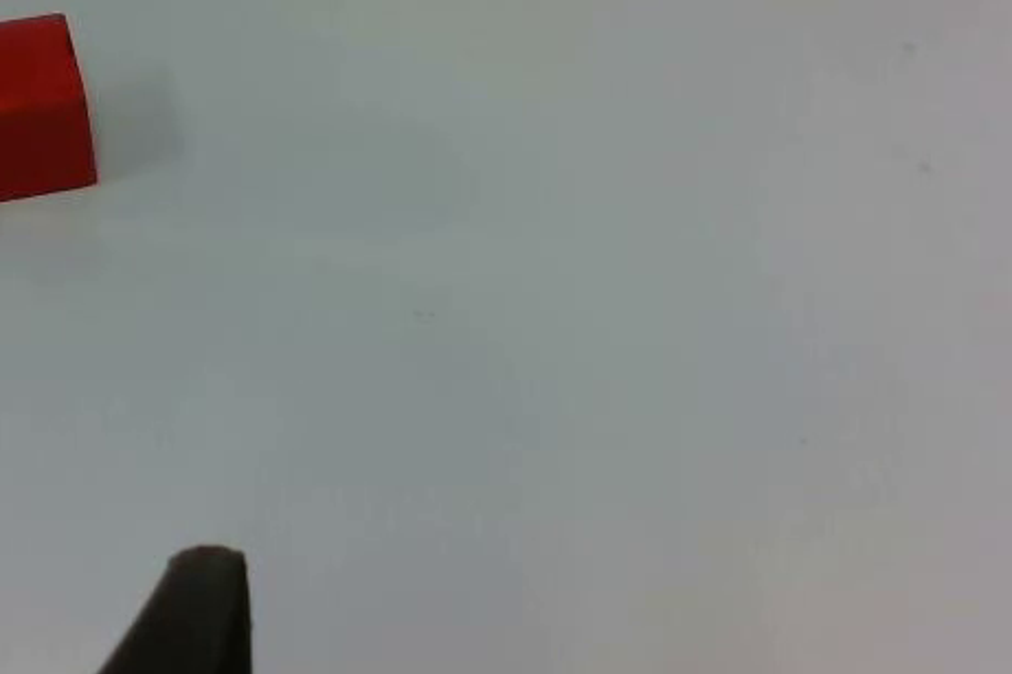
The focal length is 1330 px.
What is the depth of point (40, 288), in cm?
49.1
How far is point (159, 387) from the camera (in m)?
0.463
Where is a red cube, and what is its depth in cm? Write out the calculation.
Location: (16, 106)
Edge pixels: (3, 22), (32, 195)
Apparent size = sqrt((32 - 3)**2 + (195 - 22)**2) = 175 px
Physical size ~ 6.7 cm
Distance from the camera = focal length * physical size / apparent size = 1330 * 6.7 / 175 = 50.9 cm
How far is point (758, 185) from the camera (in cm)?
52.9
